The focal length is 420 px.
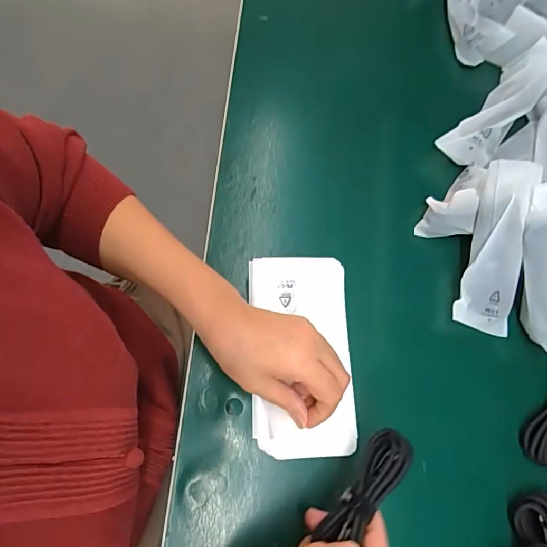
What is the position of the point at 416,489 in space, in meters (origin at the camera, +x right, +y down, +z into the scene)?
(0.151, 0.229, 0.439)

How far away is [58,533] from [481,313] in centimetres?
37.9

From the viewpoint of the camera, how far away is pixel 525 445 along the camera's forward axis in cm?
38.2

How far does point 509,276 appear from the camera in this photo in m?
0.409

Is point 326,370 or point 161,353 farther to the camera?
point 161,353

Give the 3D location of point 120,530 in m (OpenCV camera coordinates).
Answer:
(-0.092, 0.154, 0.233)

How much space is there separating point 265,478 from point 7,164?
312mm

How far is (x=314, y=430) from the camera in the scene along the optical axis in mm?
355

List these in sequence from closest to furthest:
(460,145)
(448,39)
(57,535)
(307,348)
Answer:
(57,535) → (307,348) → (460,145) → (448,39)

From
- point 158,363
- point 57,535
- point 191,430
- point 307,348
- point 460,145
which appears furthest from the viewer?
point 460,145

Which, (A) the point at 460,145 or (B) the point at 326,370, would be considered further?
(A) the point at 460,145

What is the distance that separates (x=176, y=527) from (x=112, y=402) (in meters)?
0.169

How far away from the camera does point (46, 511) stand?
7.70 inches

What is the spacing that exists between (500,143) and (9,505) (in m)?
0.511

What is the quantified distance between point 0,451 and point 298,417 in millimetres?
215

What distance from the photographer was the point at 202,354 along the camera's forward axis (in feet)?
1.242

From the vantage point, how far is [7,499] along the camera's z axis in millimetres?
182

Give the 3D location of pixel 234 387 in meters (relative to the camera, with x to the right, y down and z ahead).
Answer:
(-0.037, 0.105, 0.375)

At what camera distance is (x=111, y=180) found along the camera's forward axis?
14.16 inches

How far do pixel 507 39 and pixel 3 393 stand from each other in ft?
1.859

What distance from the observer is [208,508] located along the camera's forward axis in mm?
340

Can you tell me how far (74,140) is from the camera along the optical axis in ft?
1.159

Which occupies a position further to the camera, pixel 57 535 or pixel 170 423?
pixel 170 423
